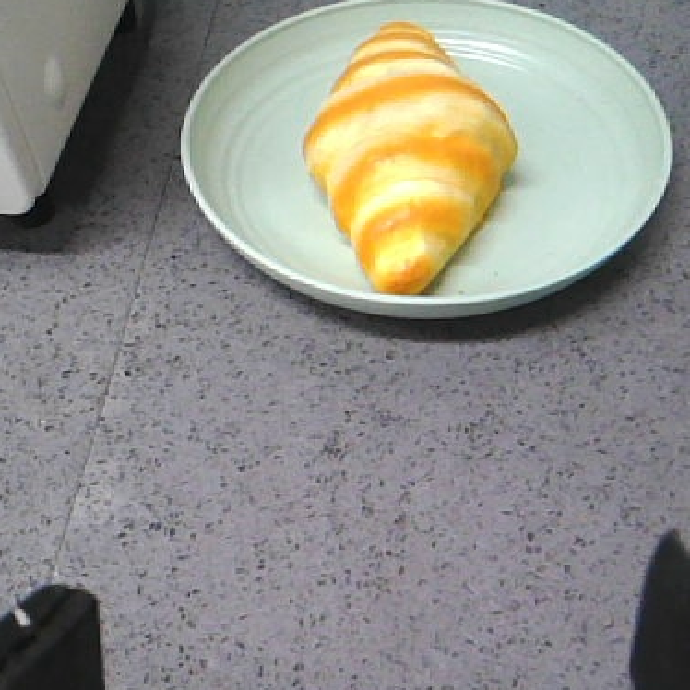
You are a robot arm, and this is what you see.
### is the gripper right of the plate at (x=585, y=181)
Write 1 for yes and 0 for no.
0

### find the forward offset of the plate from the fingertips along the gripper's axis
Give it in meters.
0.291 meters

